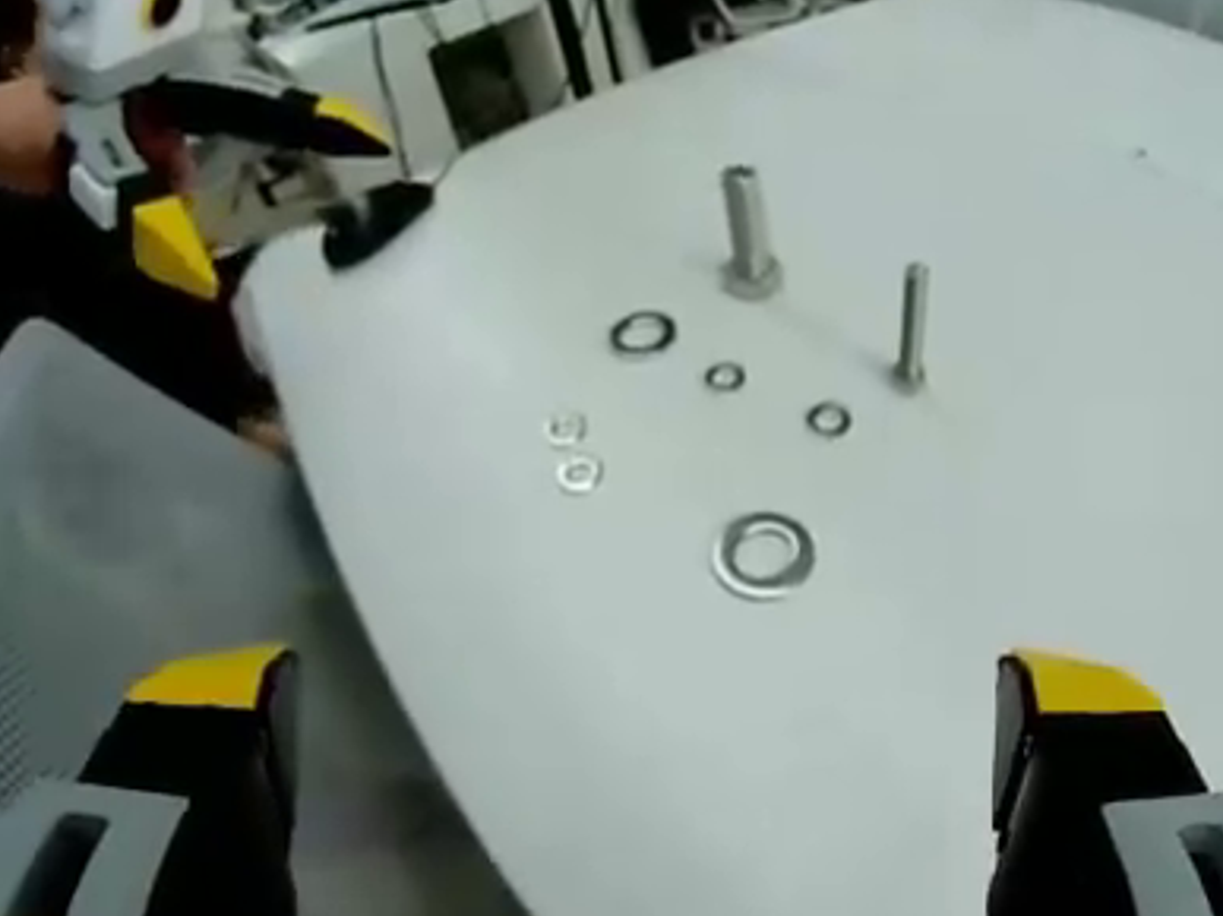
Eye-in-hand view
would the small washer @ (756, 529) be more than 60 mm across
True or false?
false

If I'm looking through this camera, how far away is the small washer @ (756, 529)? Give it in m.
0.238 m

